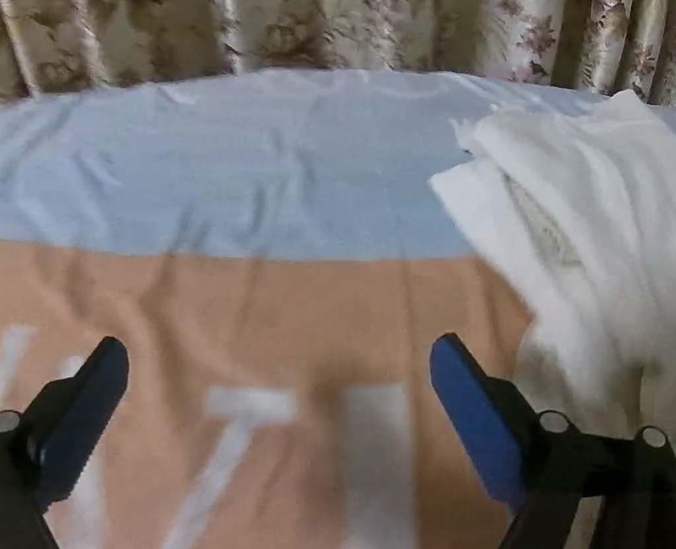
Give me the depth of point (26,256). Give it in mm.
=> Approximately 206 mm
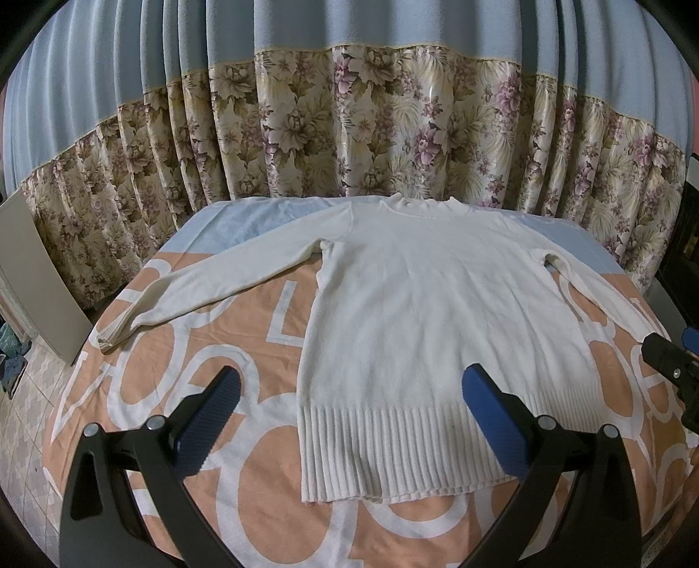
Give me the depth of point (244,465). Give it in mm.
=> Approximately 182 mm
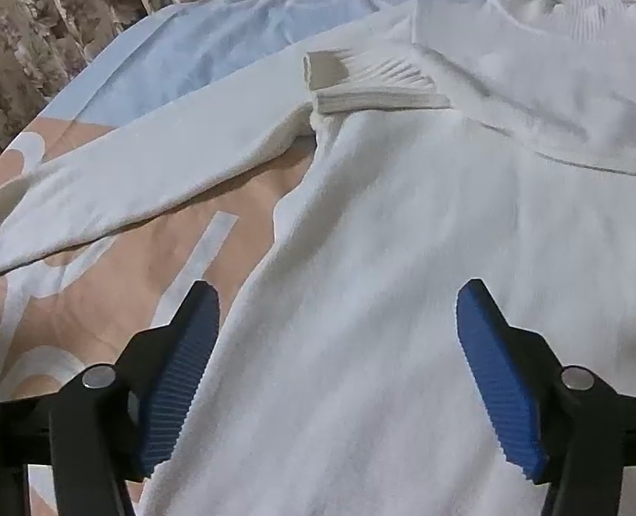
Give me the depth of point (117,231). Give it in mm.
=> Approximately 286 mm
